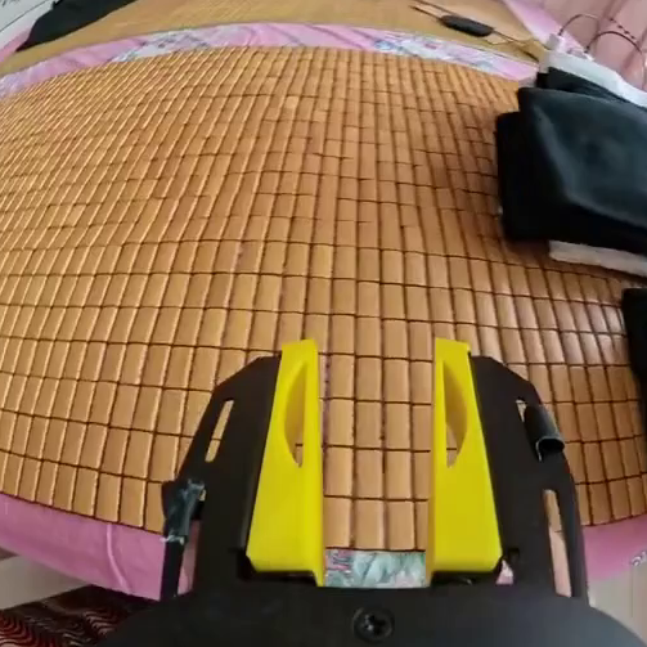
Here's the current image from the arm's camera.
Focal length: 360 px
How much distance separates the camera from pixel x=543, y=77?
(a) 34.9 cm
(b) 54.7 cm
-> (a) 34.9 cm
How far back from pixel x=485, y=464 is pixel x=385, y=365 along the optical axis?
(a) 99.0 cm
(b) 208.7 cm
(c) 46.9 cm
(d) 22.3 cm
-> (d) 22.3 cm
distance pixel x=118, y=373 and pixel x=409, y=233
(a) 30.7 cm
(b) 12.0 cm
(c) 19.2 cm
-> (a) 30.7 cm
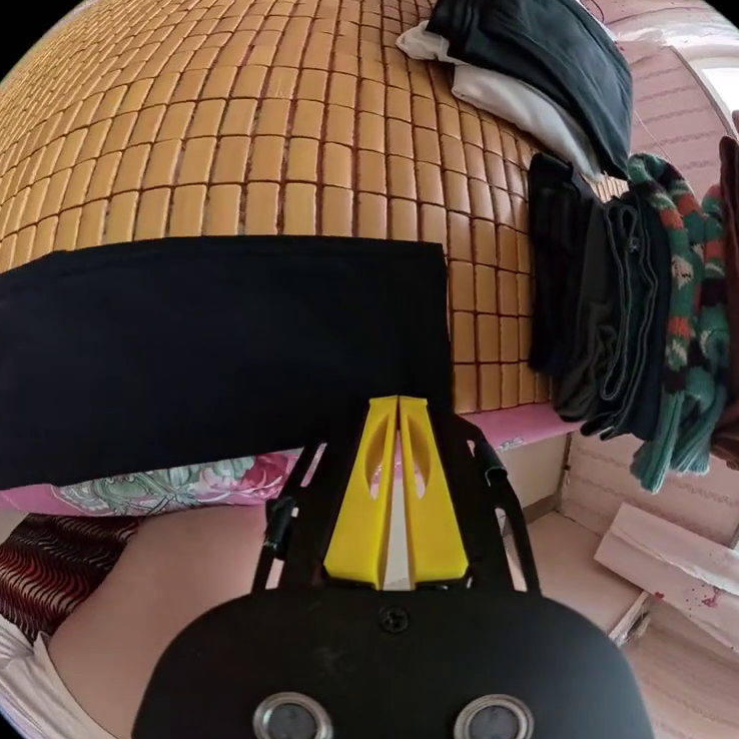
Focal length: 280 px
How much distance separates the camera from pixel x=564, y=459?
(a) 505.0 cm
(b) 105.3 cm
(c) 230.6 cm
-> (b) 105.3 cm
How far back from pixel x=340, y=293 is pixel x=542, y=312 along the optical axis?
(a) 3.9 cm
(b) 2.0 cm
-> (a) 3.9 cm
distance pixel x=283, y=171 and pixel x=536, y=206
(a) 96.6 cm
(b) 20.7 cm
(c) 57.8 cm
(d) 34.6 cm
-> (b) 20.7 cm
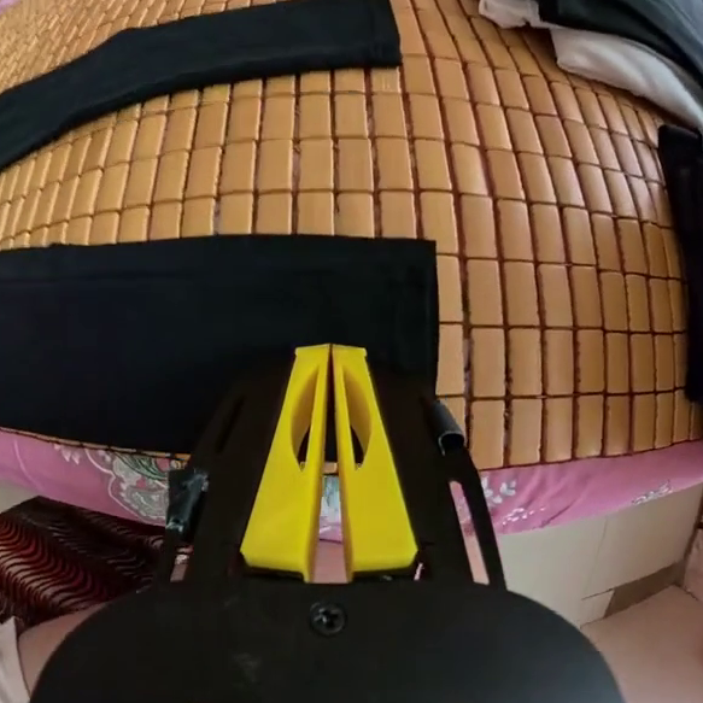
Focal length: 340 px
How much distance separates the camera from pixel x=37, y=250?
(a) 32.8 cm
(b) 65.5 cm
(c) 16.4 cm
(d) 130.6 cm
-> (c) 16.4 cm
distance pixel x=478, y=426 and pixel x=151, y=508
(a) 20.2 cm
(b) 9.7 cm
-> (a) 20.2 cm
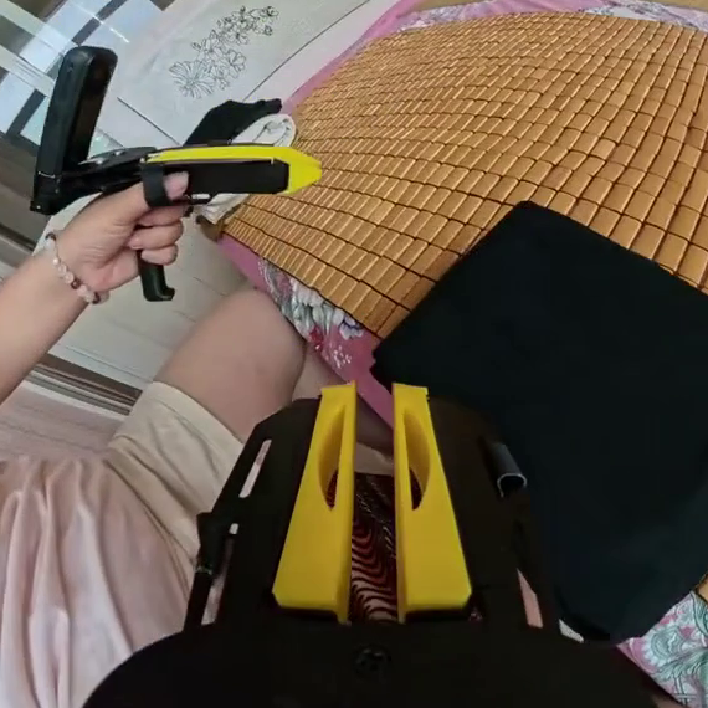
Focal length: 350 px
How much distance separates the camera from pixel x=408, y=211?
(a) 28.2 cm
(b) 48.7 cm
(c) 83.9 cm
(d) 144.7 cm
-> (b) 48.7 cm
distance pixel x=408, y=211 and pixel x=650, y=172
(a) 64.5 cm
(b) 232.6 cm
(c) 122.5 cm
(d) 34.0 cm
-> (d) 34.0 cm
